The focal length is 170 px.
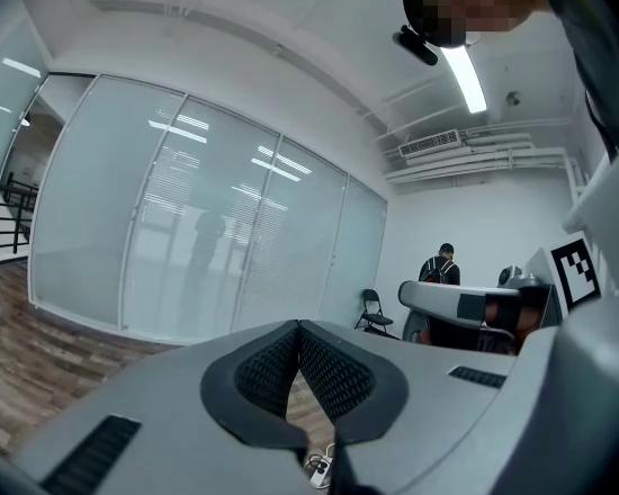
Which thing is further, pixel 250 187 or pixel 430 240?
pixel 430 240

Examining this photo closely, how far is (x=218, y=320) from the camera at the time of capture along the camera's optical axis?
4.837ft

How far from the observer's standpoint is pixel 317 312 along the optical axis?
2.16m

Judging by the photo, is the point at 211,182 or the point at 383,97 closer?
the point at 211,182

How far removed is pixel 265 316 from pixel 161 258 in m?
1.18

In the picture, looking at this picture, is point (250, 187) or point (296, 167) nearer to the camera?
point (250, 187)

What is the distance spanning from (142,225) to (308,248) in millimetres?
1689

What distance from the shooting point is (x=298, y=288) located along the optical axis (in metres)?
1.96

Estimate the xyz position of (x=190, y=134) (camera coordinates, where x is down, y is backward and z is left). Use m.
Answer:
(-1.040, -1.161, 1.080)

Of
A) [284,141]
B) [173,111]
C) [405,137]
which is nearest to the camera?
[173,111]

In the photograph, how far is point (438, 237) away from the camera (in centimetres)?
234.4

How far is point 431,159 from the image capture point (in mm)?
2079

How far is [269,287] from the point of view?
1.75 m

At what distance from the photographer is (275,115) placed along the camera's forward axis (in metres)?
1.60

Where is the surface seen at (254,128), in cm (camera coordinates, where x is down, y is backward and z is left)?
(-125.7, -150.4, 56.3)

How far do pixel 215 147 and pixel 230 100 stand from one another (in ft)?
1.95

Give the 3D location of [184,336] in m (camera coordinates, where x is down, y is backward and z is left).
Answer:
(0.872, -1.277, 1.173)

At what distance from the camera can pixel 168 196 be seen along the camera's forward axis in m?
1.14

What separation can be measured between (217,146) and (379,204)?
253.9cm

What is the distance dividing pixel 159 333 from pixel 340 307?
2.21 m

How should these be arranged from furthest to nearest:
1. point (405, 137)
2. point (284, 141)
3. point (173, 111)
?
point (405, 137), point (284, 141), point (173, 111)

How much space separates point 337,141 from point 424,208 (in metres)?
1.83

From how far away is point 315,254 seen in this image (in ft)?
6.77
